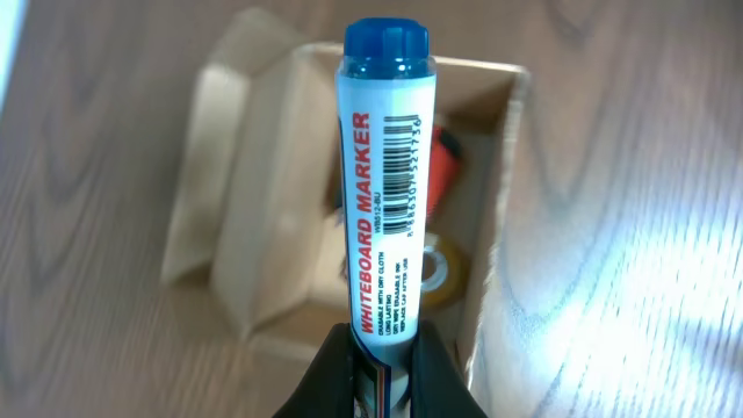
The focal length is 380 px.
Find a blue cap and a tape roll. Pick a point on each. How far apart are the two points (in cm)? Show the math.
Blue cap: at (388, 38), depth ≈ 5.8 cm
Tape roll: at (445, 262), depth ≈ 30.9 cm
Difference in the image plane ≈ 8.9 cm
Depth difference = 30.9 − 5.8 = 25.1 cm
Distance = √(difference in the image plane² + depth difference²) = √(8.9² + 25.1²) = 26.6 cm
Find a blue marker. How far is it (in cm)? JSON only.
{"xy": [386, 77], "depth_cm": 5.8}
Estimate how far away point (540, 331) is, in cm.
29.9
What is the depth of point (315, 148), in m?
0.289
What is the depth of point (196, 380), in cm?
34.8
